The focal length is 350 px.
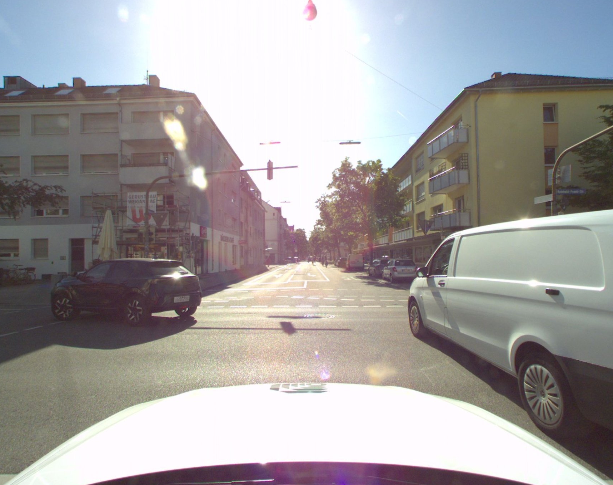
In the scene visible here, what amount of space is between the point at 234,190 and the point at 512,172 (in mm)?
25140

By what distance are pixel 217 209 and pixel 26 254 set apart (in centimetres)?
1356

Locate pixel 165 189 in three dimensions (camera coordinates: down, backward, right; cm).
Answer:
(-351, -2288, -948)

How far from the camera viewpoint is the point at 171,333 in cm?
680

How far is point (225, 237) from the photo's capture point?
3243 cm

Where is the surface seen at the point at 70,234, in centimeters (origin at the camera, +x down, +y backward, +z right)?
(-50, -2275, -1592)

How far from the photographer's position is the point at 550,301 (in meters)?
2.89

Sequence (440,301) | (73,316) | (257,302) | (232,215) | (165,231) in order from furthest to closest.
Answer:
(232,215) → (165,231) → (257,302) → (73,316) → (440,301)

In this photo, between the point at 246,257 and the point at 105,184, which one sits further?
the point at 246,257

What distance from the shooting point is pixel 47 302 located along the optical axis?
13255mm

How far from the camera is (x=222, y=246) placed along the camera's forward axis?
3103 cm

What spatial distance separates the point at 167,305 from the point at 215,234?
2207 centimetres

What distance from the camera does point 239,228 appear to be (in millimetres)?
39051

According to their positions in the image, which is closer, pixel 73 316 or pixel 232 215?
pixel 73 316

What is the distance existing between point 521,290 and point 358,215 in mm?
33602

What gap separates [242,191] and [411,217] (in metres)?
20.3

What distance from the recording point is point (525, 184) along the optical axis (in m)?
22.9

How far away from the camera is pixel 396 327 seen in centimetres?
714

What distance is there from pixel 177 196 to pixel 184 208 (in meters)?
0.89

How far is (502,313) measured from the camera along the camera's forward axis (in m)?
3.54

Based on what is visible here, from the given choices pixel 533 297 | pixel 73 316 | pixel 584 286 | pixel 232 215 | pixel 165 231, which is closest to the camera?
pixel 584 286

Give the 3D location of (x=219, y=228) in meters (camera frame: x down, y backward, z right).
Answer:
(-1.25, -30.19, -7.70)

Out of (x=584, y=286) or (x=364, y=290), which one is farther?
(x=364, y=290)
